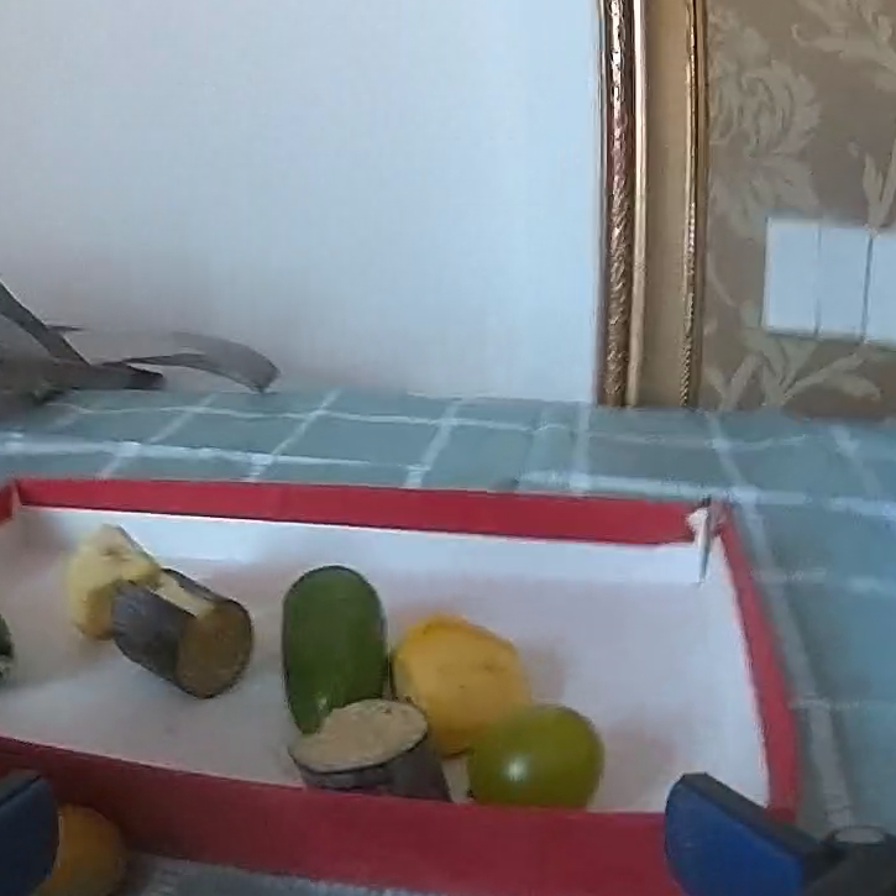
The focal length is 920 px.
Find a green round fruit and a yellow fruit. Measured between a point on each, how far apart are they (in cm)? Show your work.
Green round fruit: at (543, 756), depth ≈ 21.9 cm
Yellow fruit: at (89, 868), depth ≈ 20.5 cm
Offset across the image ≈ 11.2 cm
Depth offset = 21.9 − 20.5 = 1.4 cm
Distance = √(offset across the image² + depth offset²) = √(11.2² + 1.4²) = 11.3 cm
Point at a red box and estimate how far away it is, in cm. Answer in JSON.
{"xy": [562, 556], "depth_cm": 36.6}
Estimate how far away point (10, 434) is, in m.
0.602
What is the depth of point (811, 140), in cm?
59.8
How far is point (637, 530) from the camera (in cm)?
35.8
